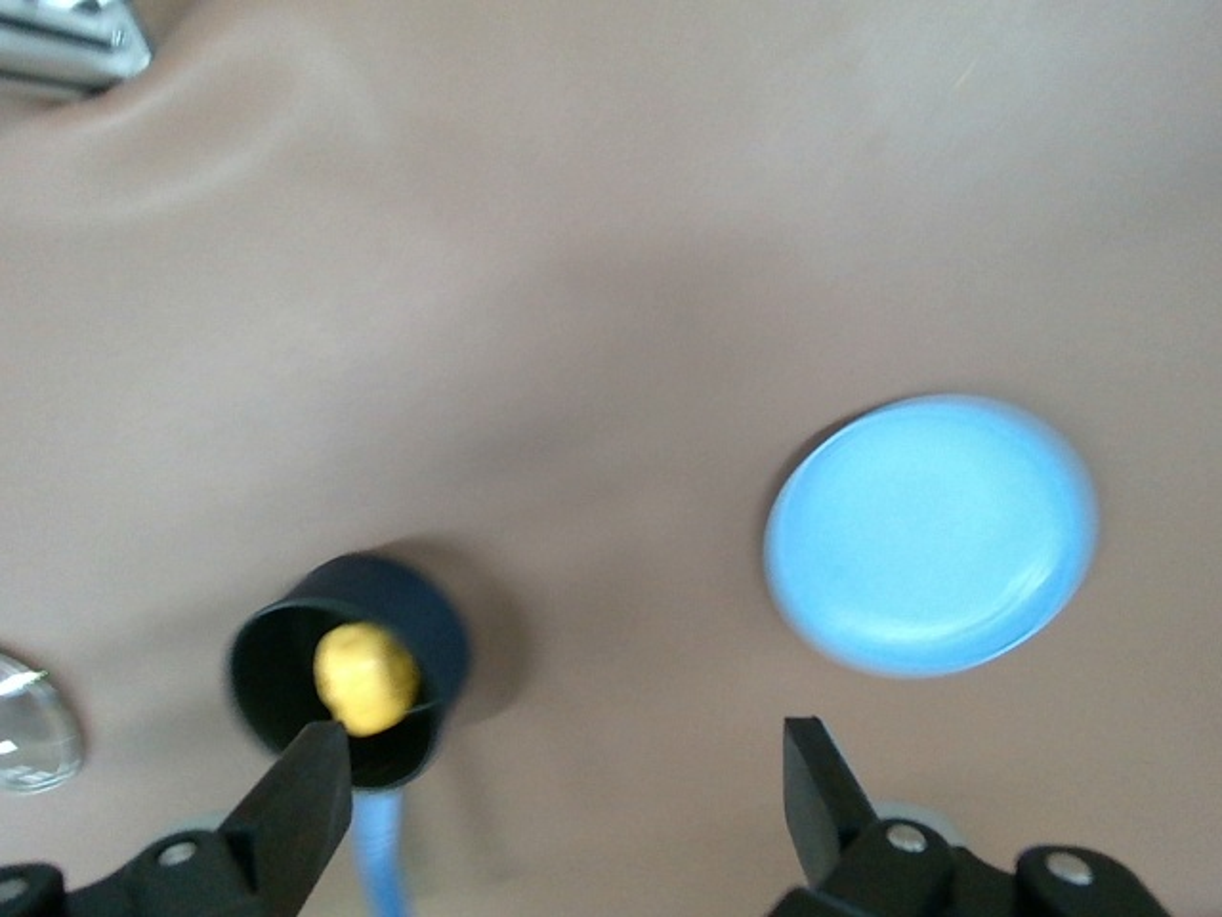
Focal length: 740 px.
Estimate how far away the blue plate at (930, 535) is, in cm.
48.5
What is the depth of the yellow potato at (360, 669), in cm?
58.3
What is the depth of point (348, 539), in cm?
59.7
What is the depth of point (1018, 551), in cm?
49.2
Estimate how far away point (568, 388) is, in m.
0.52
